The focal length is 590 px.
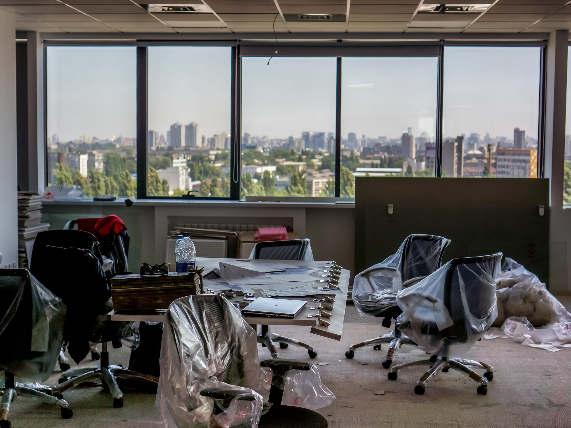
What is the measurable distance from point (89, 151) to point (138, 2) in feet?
7.67

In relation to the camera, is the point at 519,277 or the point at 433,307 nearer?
the point at 433,307

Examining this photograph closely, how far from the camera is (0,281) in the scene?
310 cm

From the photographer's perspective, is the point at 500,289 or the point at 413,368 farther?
the point at 500,289

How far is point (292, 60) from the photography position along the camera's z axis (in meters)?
6.68

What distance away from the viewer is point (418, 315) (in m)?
3.72

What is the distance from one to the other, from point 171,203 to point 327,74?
89.8 inches

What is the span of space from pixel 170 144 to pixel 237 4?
2.14 meters

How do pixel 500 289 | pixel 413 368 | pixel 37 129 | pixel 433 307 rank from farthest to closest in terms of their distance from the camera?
pixel 37 129 > pixel 500 289 > pixel 413 368 > pixel 433 307

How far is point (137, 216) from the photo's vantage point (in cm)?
656

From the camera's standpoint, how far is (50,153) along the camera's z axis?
692 centimetres

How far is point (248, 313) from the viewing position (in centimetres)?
295

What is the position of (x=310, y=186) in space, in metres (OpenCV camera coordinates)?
(0.29, -0.32, 6.78)

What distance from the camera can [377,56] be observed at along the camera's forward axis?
6.60m

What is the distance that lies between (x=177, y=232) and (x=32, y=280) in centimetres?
329

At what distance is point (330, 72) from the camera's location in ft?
21.8

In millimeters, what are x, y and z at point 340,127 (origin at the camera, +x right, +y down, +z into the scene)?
(630, -986, 6699)

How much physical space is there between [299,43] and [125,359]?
395 cm

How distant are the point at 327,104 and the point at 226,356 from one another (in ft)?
15.1

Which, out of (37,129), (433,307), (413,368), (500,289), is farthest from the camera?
(37,129)

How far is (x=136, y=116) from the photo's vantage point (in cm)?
679

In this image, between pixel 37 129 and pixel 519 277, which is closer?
pixel 519 277

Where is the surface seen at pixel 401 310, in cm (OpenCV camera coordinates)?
(81, 67, 410)
